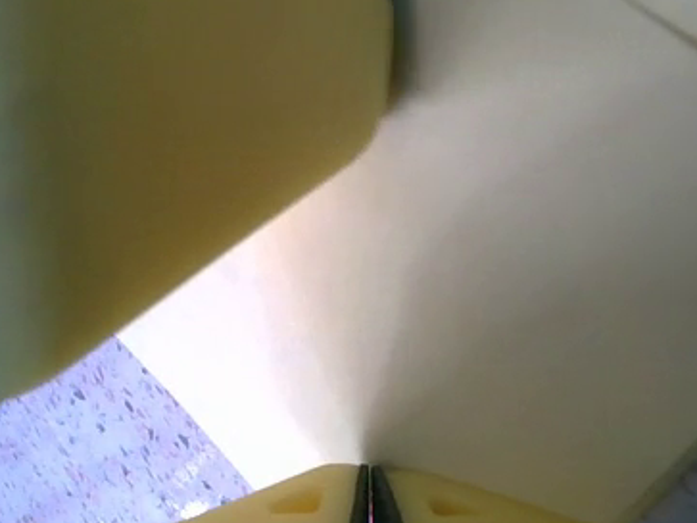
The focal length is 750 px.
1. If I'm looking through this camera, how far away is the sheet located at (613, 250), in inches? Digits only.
2.4
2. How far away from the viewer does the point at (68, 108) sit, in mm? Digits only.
41
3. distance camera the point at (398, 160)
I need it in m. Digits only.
0.073
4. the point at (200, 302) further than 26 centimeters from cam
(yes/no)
No.
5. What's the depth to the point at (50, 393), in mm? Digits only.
166
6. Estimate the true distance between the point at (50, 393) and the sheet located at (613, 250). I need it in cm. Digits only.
13.9
